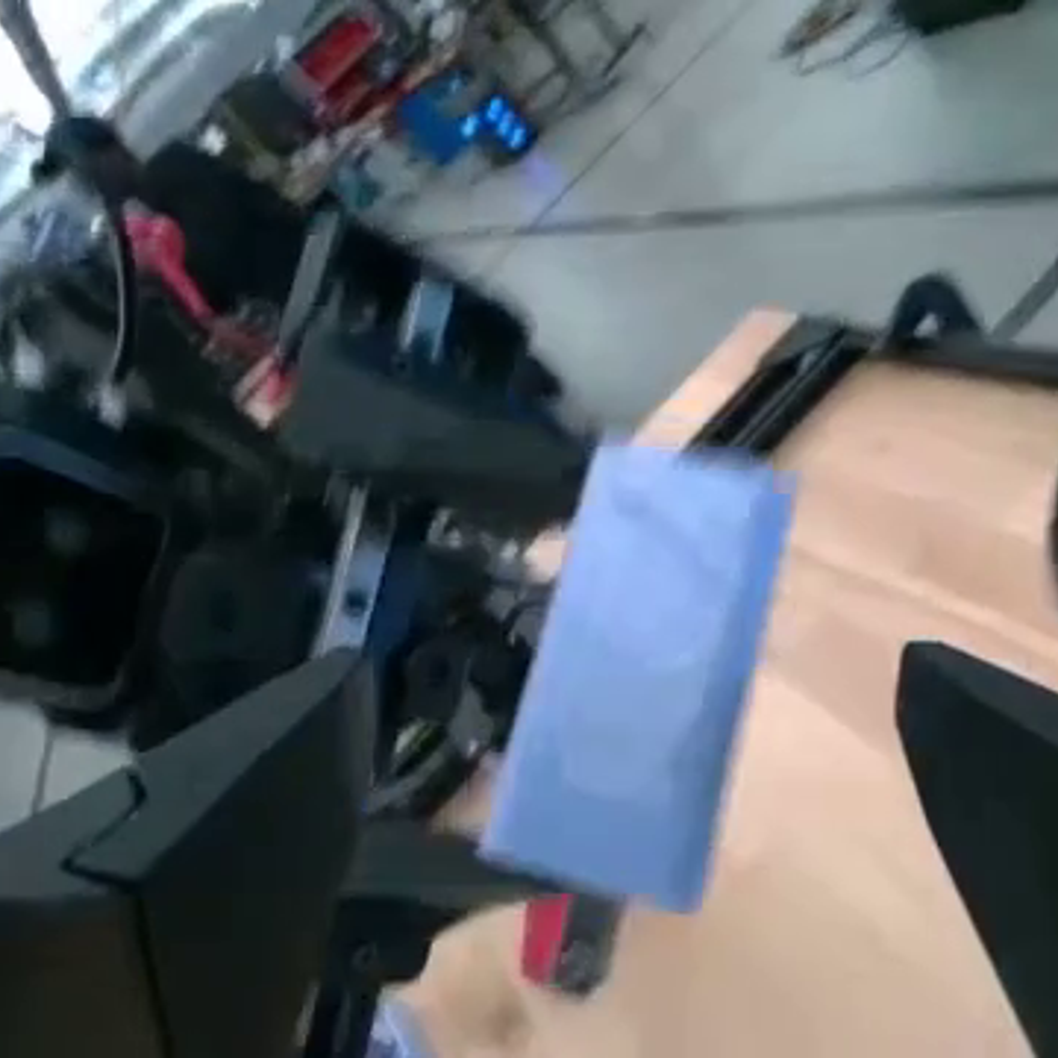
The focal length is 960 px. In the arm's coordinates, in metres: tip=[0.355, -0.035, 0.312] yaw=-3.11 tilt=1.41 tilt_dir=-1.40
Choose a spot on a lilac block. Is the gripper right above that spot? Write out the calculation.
Lilac block: pixel (650, 674)
Spot straight below the gripper: (733, 769)
Offset right in the picture ≈ -0.004 m
Offset up in the picture ≈ 0.012 m
Picture right, in the arm's axes = (cos(yaw), sin(yaw)) = (cos(-3.11), sin(-3.11)) = (-1.000, -0.032)
Picture up, in the arm's axes = (-sin(yaw), cos(yaw)) = (0.032, -1.000)
Move = offset right × picture right + offset up × picture up = -0.004 × (-1.000, -0.032) + 0.012 × (0.032, -1.000) = (0.004, -0.012) m
New position = tip + move = (0.355, -0.035) + (0.004, -0.012) = (0.359, -0.047) m
Distance to move = √(0.004² + (-0.012)²) = 0.013 m
Lined up (within 0.02 m)? 0.013 < 0.02, so yes
